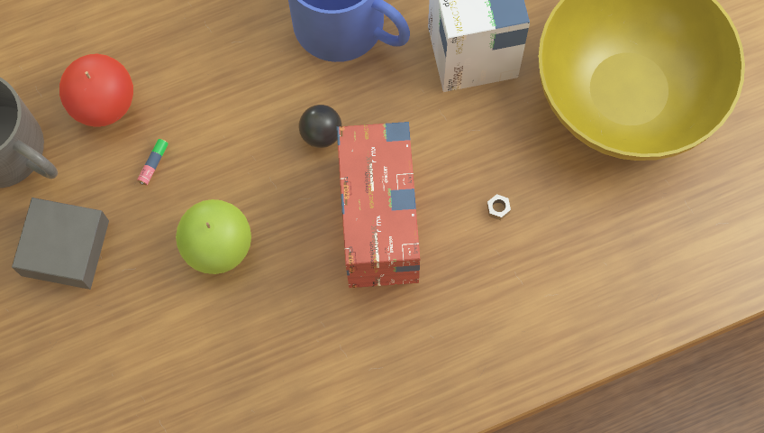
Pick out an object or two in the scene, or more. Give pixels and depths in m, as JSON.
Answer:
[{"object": "battery", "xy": [152, 161], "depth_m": 1.229}, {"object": "box", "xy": [378, 205], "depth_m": 1.138}]

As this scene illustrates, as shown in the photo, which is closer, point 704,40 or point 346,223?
point 346,223

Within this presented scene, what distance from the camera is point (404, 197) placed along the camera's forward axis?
114.0 cm

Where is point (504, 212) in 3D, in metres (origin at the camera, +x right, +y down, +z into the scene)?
(0.111, -0.004, 1.211)

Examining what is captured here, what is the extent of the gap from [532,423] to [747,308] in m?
0.751

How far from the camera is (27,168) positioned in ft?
4.020

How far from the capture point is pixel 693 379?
6.298 feet

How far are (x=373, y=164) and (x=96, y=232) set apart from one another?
0.256m

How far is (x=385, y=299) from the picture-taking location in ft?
3.934

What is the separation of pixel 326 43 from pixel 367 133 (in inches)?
4.68

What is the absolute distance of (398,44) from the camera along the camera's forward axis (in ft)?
4.032

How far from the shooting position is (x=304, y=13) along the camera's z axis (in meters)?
1.186

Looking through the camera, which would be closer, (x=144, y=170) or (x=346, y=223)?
(x=346, y=223)

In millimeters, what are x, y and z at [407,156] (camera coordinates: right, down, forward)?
(22, -52, 1151)

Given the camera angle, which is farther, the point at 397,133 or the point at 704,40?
the point at 704,40

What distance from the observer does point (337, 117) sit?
1.217m

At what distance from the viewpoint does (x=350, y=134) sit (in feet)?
3.797

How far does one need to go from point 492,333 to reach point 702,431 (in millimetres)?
818
